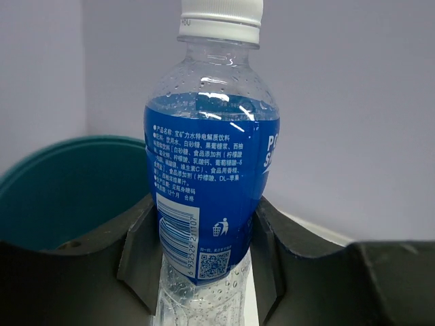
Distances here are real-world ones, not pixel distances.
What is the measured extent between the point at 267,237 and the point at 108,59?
0.547 metres

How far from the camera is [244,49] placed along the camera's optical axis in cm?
10.4

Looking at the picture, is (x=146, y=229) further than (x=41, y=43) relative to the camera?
No

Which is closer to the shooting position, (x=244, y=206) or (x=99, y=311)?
(x=99, y=311)

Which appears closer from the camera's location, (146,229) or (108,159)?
(146,229)

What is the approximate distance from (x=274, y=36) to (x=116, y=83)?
0.336m

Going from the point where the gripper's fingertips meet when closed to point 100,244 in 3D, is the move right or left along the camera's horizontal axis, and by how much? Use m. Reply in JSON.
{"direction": "left", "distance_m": 0.028}

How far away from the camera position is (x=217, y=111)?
93 mm

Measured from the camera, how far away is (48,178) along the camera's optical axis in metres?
0.355

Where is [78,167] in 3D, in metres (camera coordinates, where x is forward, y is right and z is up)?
(0.378, -0.202, -0.001)

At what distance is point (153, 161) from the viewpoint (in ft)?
0.347

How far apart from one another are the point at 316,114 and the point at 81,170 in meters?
0.431

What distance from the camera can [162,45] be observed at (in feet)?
1.597

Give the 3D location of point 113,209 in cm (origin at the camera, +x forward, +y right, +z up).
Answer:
(44.8, -18.0, -7.3)

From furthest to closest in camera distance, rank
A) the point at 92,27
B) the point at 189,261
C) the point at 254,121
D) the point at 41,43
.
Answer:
the point at 92,27
the point at 41,43
the point at 189,261
the point at 254,121

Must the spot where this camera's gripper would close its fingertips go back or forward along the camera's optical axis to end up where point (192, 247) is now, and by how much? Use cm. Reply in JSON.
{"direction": "back", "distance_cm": 3.4}

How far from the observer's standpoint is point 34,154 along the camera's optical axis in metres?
0.323

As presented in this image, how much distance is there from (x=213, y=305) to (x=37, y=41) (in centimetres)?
49.6

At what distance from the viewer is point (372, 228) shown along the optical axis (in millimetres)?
725

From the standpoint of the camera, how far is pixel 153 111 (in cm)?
9.8

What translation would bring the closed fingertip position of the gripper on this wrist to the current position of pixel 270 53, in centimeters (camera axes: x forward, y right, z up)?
(31.2, 9.4, 21.4)

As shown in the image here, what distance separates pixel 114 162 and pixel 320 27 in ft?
1.263

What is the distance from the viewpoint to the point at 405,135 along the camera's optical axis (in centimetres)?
51.8

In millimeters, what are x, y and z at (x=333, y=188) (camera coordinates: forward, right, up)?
(651, 280, -53)

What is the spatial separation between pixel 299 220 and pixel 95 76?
62.6 cm

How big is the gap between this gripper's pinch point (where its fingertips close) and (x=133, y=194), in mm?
311

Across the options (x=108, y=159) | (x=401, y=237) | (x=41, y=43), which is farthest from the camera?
(x=401, y=237)
